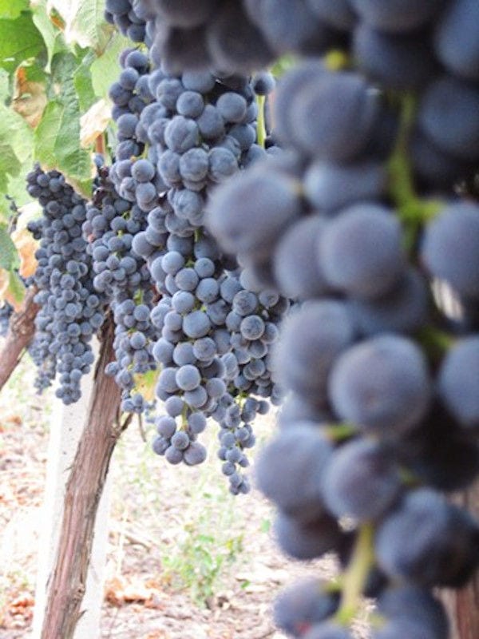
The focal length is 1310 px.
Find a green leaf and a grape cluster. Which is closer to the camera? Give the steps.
Green leaf: at (64, 127), depth ~ 81.2 cm
Grape cluster: at (183, 254), depth ~ 58.8 cm
Comparison: 58.8 < 81.2
Answer: grape cluster
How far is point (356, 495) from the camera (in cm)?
32.1
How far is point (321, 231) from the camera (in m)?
0.331
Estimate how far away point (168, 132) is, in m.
0.536
